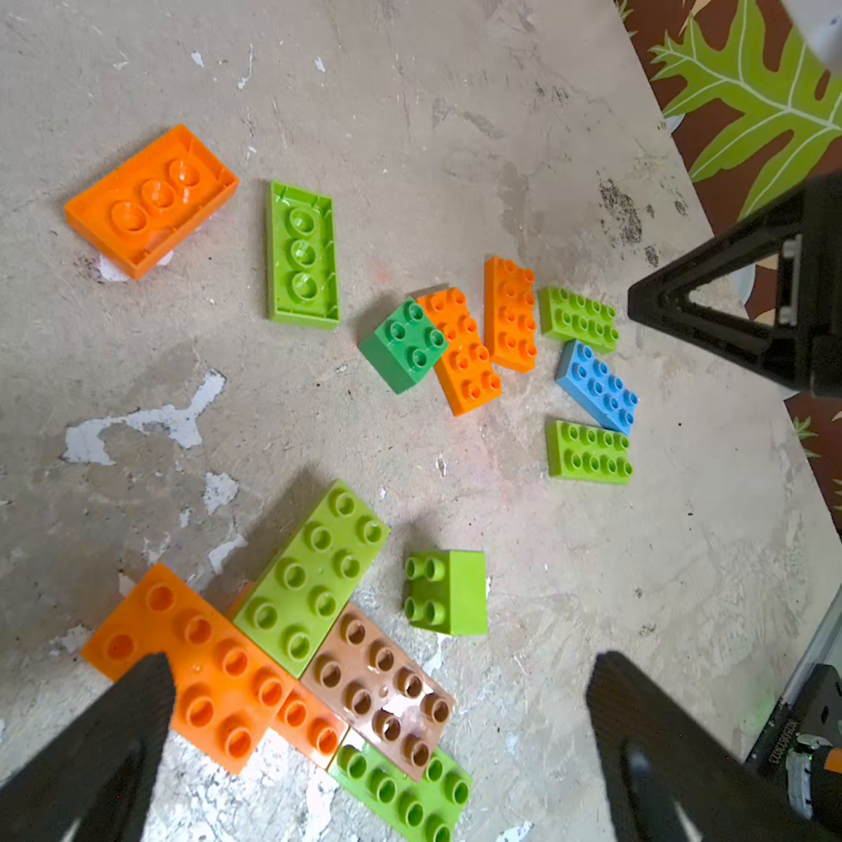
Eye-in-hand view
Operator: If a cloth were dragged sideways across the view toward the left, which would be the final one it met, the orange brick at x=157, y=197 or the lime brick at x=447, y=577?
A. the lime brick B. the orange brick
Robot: B. the orange brick
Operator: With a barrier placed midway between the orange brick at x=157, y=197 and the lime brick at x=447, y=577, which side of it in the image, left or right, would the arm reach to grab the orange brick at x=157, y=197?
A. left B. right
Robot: A. left
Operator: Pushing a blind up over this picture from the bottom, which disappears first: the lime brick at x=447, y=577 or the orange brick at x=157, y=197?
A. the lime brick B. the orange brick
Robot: A. the lime brick
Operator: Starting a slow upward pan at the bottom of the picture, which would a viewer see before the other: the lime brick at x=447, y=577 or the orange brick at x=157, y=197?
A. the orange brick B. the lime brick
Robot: B. the lime brick
